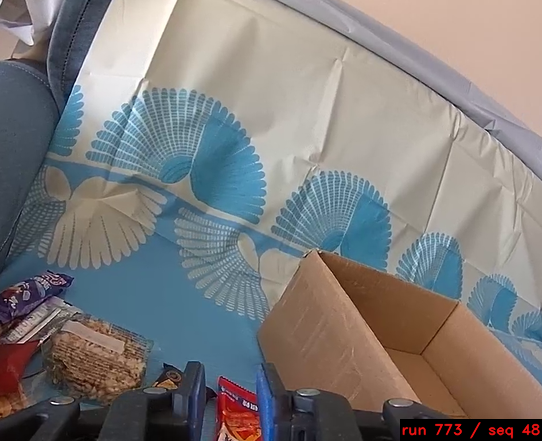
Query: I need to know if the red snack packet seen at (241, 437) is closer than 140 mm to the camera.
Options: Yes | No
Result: No
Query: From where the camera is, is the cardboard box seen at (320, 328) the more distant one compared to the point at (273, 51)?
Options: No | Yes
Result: No
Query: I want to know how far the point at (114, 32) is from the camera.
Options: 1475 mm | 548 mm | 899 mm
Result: 548 mm
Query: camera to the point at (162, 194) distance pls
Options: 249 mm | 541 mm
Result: 541 mm
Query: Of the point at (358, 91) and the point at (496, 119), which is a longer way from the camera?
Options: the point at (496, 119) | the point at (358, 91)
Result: the point at (496, 119)
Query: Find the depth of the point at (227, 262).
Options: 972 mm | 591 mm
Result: 591 mm
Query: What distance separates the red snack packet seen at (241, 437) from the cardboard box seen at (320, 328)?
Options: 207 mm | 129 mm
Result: 129 mm
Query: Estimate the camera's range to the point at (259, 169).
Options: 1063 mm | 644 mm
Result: 644 mm
